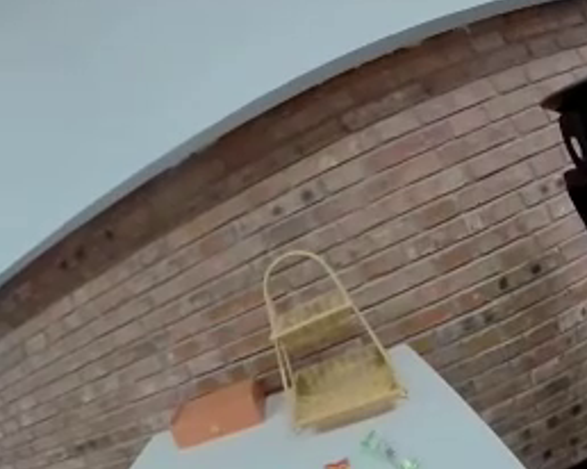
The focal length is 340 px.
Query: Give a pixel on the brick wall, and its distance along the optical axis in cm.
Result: (401, 187), 91.0 cm
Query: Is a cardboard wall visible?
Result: no
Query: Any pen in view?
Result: no
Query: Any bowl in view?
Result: no
